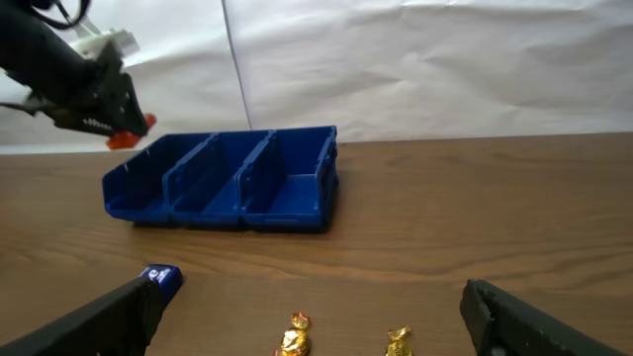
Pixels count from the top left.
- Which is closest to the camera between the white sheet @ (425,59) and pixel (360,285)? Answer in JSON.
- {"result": "pixel (360,285)"}
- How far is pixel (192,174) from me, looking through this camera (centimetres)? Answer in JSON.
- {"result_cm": 44.5}
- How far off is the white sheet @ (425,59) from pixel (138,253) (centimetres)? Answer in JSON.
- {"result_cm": 49.8}
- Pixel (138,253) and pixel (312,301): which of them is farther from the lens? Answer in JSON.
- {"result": "pixel (138,253)"}
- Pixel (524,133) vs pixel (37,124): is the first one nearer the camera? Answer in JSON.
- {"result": true}
